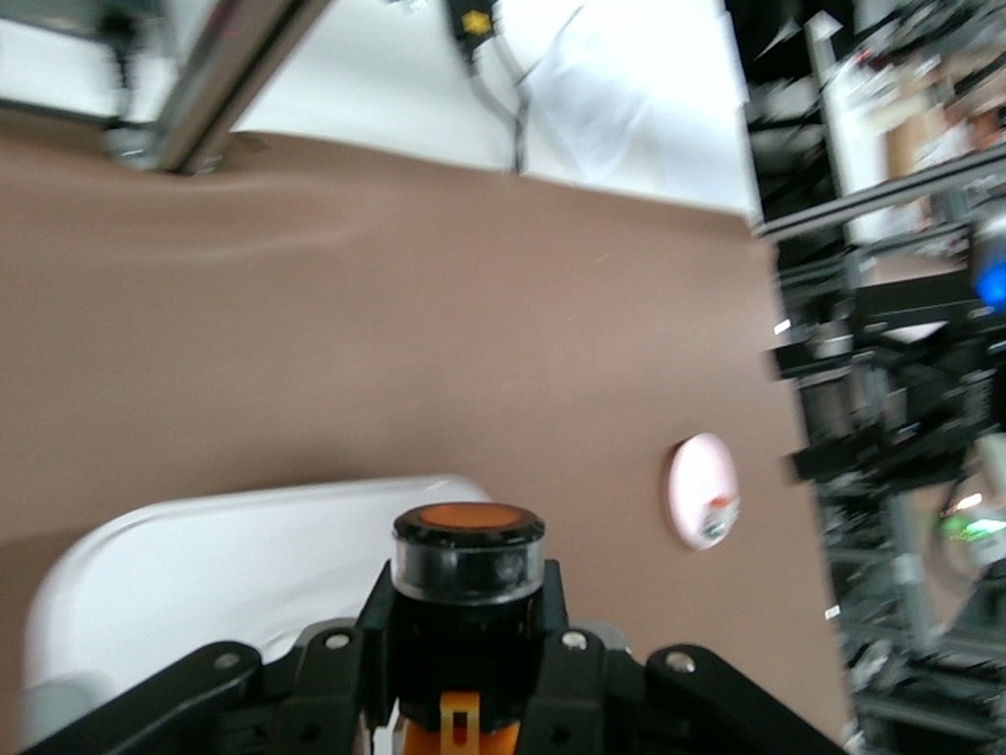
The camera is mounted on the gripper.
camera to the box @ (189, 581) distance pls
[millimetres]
Approximately 365 millimetres

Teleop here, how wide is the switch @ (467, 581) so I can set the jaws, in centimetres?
Approximately 3.2 centimetres

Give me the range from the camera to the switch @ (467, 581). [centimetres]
Approximately 12.4 centimetres

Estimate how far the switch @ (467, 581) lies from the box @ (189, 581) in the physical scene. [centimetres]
Approximately 31.3 centimetres

